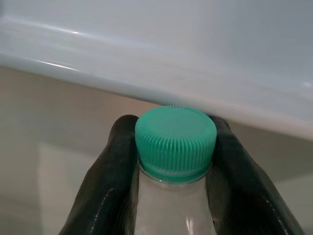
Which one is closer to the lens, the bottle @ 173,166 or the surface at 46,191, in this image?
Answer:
the bottle @ 173,166
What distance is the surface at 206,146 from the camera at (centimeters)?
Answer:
approx. 6.7 centimeters
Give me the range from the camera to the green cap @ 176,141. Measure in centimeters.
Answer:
approx. 6.5 centimeters
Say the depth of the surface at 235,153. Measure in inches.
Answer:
approx. 2.6 inches
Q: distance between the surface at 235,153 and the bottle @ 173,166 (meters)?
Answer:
approx. 0.021 meters
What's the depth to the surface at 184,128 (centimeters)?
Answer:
approx. 7.0 centimeters
